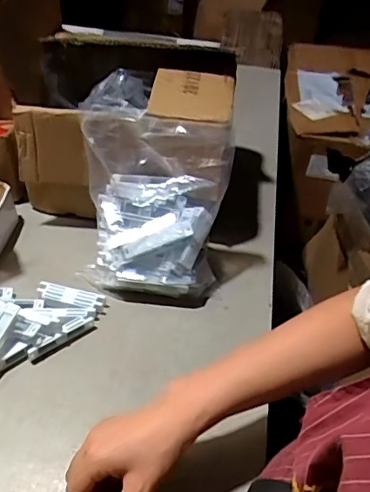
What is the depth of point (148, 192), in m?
0.590
